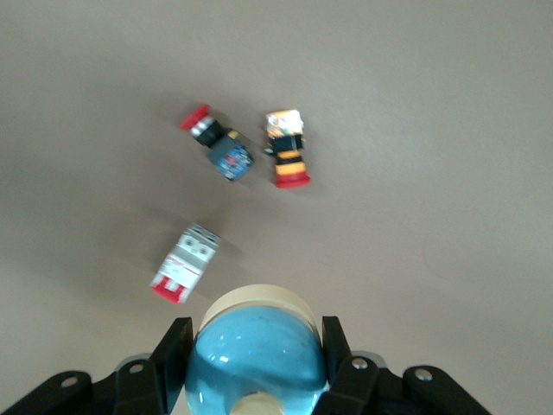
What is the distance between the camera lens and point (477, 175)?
1.194 ft

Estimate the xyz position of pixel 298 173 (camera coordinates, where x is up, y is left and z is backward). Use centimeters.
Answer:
(3.6, -2.0, -34.0)

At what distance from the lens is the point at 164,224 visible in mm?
387

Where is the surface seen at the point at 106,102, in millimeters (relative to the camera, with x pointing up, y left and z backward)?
(113, 182, -352)

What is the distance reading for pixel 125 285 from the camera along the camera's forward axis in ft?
1.34

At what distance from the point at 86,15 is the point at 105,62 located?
0.04 m

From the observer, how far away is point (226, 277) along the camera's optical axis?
40.3 cm

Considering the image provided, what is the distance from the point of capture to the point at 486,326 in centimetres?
41.3

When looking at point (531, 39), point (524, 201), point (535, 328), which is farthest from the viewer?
point (535, 328)

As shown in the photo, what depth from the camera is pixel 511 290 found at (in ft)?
1.31

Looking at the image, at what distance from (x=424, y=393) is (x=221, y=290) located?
1.102 feet

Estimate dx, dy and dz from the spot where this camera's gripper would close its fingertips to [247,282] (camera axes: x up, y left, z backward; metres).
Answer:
(-0.029, 0.027, -0.241)

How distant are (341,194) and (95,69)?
0.958 ft

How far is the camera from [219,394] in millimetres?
120

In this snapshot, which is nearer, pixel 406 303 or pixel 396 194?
pixel 396 194

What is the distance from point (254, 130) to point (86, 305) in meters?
0.30

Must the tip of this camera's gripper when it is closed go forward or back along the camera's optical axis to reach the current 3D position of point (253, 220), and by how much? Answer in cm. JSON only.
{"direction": "forward", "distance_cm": 22.0}

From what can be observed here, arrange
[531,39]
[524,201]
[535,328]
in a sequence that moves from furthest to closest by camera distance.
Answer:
[535,328] > [524,201] > [531,39]

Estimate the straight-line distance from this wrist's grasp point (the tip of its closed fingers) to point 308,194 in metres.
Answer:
0.23

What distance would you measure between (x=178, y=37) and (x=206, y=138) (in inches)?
4.19

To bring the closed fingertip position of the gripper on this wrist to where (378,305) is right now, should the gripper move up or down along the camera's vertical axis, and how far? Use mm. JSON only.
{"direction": "down", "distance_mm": 59}

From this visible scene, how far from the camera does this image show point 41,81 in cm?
34.8

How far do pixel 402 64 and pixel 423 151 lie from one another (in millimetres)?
93

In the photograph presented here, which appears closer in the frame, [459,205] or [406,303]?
[459,205]

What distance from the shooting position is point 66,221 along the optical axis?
38.9 cm

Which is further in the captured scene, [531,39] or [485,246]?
[485,246]

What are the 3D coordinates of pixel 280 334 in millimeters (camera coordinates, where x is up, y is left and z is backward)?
(-48, -1, -127)
